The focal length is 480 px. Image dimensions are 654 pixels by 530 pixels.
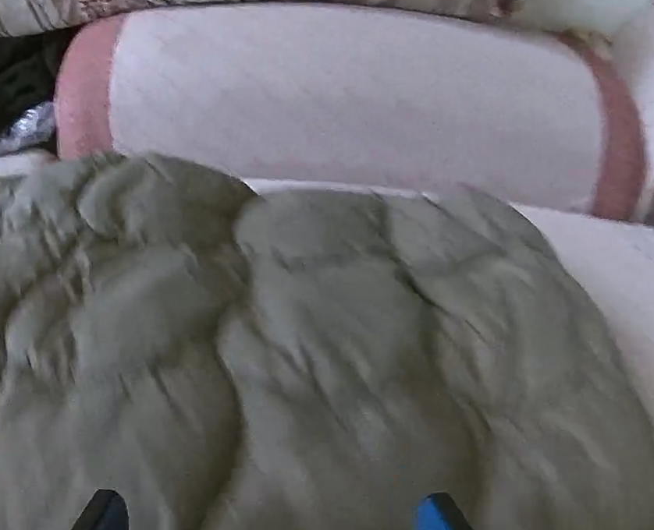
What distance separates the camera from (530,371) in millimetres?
202

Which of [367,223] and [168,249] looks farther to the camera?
[367,223]

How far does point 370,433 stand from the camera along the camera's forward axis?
151 millimetres

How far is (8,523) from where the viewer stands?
10.2 centimetres

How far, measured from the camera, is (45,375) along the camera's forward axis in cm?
14.7

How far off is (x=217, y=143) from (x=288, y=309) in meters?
0.42

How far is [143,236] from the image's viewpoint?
0.23m

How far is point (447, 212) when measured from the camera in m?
0.29

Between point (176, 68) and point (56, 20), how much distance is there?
0.24 meters

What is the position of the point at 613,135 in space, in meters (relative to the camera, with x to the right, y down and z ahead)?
(0.403, -0.204, 0.575)

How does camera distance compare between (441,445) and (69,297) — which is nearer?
(441,445)

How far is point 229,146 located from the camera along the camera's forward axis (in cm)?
56.3

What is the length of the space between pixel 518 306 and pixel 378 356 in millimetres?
92

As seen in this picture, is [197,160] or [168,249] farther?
[197,160]

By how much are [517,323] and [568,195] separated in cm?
46.5

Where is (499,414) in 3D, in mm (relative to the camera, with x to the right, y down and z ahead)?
(74, 59, 185)

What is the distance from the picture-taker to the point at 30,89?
59.1 cm

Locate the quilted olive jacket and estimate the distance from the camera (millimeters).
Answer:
(196,394), 152 millimeters
